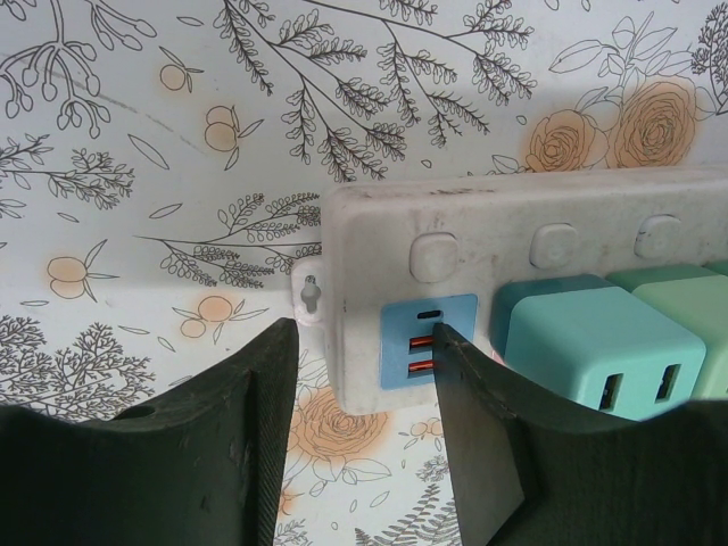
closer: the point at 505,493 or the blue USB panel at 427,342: the point at 505,493
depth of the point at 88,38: 119 mm
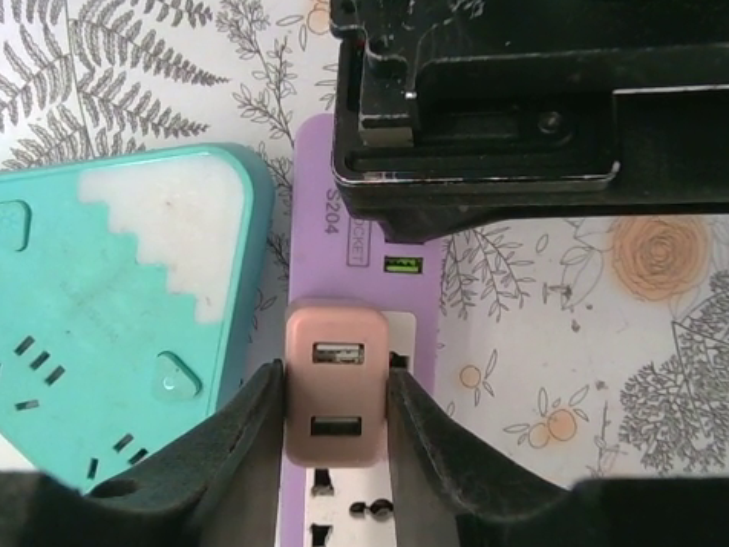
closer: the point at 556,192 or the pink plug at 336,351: the point at 556,192
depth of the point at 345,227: 183 mm
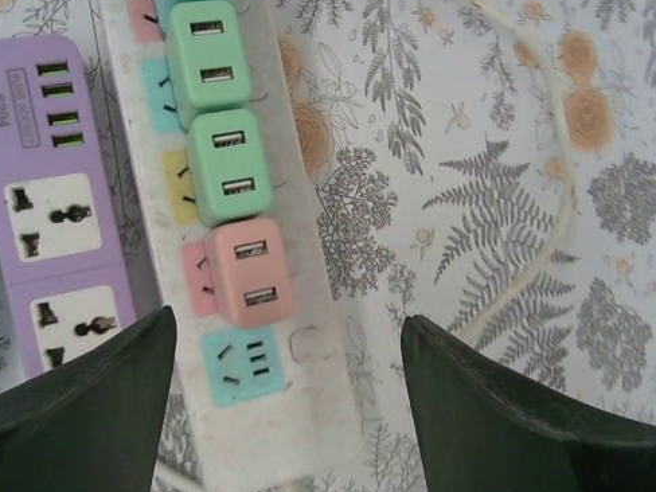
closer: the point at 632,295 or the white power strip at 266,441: the white power strip at 266,441
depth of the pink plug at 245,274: 196 mm
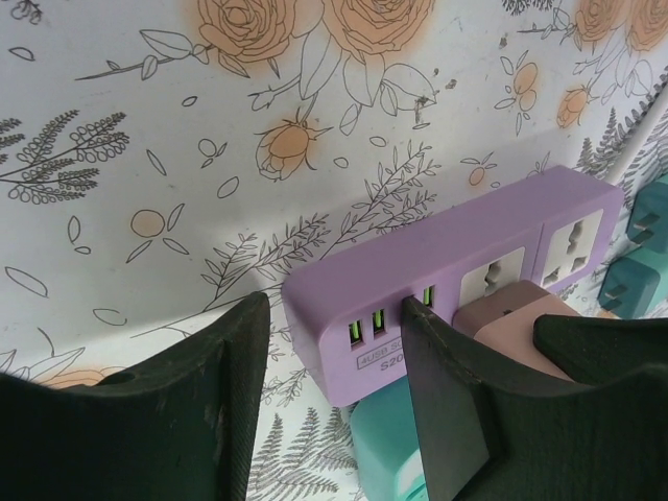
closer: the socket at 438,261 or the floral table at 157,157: the floral table
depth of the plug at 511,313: 156 mm
